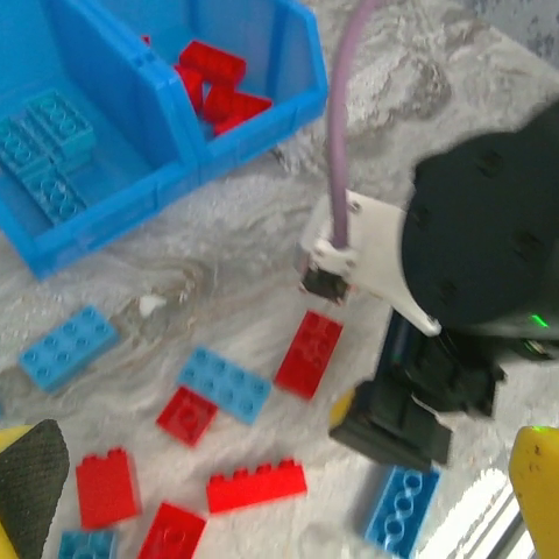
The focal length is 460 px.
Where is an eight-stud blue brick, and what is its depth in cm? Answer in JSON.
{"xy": [233, 389], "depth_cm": 33.0}
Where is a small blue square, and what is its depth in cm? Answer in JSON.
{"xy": [101, 540], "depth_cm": 27.5}
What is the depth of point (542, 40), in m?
0.643
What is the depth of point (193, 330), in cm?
36.7
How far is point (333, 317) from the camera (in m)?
0.385
